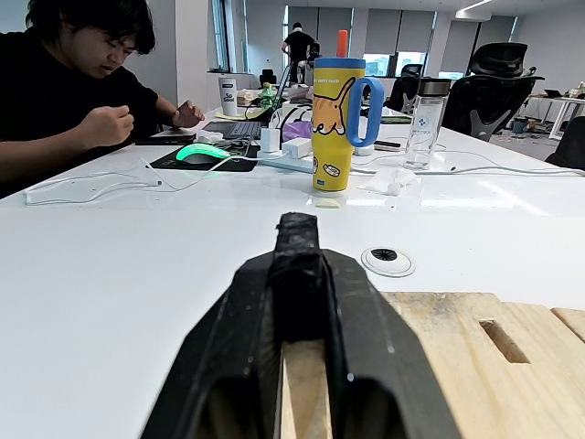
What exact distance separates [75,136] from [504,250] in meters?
0.795

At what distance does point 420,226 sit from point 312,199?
0.156 m

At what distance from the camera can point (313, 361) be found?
0.081 meters

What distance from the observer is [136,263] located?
0.270 m

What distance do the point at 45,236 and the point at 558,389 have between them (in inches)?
18.08

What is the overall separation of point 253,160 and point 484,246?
0.446 metres

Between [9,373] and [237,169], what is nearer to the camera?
[9,373]

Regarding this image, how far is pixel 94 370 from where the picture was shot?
6.89 inches

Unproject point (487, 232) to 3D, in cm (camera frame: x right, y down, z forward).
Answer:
(22.9, -0.8, 33.6)

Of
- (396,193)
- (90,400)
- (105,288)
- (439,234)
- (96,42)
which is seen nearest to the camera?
(90,400)

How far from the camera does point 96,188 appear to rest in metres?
0.428

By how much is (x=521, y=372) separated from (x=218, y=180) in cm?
45.3

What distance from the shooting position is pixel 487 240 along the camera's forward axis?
32.1cm

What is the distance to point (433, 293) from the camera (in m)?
0.205

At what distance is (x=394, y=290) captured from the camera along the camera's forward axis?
0.805 feet

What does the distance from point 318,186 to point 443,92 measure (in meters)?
0.349

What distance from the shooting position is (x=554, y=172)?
0.547 metres

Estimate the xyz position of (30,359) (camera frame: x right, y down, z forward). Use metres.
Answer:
(-0.176, 0.079, 0.179)

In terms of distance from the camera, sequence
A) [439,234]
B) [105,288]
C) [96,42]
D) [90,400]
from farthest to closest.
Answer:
[96,42]
[439,234]
[105,288]
[90,400]

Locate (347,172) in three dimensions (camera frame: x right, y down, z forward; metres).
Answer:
(0.080, -0.108, 0.446)

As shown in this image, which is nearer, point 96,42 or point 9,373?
point 9,373

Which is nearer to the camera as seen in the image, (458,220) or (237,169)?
(458,220)

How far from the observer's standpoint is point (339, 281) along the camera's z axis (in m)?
0.071
